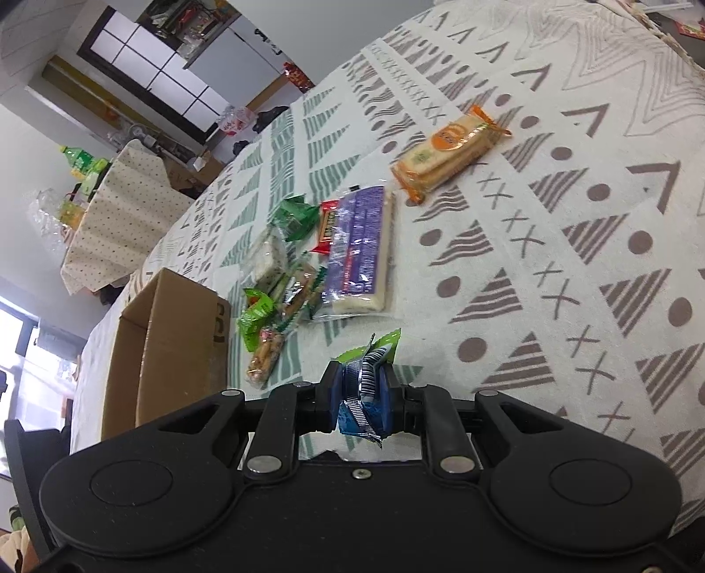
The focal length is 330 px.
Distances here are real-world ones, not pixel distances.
Checking: how far is the spot at pixel x=379, y=305 from the spot at pixel x=313, y=455?

11.9 cm

What's the camera depth reading for the spot at pixel x=129, y=87?

211.8 cm

What's the depth of the spot at pixel x=313, y=455 in this frame?

21.3 cm

Check if the spot at pixel x=538, y=144 is closer to camera than the spot at pixel x=405, y=99. Answer yes or no.

Yes

